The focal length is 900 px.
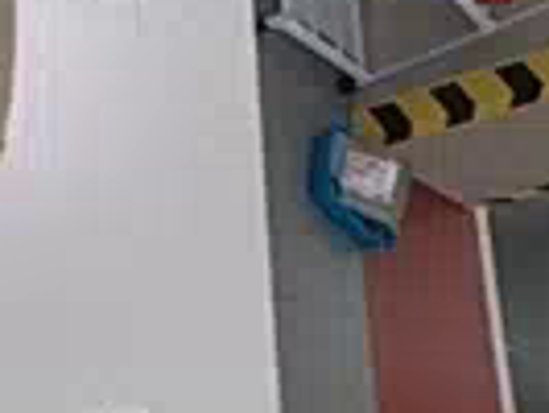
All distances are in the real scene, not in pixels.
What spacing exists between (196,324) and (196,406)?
0.043 meters

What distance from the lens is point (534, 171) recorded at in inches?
108.44

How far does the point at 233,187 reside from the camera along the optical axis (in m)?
0.553

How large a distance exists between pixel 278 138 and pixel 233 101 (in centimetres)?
161.2

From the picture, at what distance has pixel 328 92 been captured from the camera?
96.59 inches

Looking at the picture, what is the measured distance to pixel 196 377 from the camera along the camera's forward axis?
485 millimetres

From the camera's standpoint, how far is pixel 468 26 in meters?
2.309

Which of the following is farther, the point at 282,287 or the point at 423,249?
the point at 423,249

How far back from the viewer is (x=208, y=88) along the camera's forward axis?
55.8cm

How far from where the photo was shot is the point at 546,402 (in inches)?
132.57

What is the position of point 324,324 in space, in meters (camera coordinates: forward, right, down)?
(2.170, 0.124, 0.280)

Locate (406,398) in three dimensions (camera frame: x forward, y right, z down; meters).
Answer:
(2.425, 0.360, 0.522)

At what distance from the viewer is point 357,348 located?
2263 mm

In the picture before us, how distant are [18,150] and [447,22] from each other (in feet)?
6.753

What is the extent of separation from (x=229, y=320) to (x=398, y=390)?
1951mm

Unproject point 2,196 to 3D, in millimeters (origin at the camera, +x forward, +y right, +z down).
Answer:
(418, -111, -4)

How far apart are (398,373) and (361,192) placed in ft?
1.738

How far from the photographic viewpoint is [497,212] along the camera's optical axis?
3.399 metres

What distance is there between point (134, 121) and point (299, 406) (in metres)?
1.584
